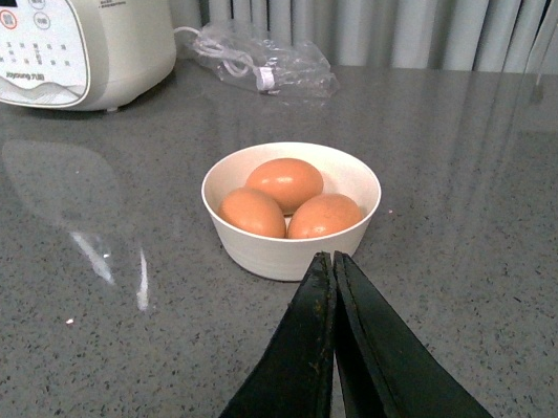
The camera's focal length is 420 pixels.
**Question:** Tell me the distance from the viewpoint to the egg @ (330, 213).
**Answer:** 0.255 m

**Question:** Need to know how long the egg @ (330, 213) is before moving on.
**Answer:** 0.045 m

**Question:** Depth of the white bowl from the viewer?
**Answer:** 0.245 m

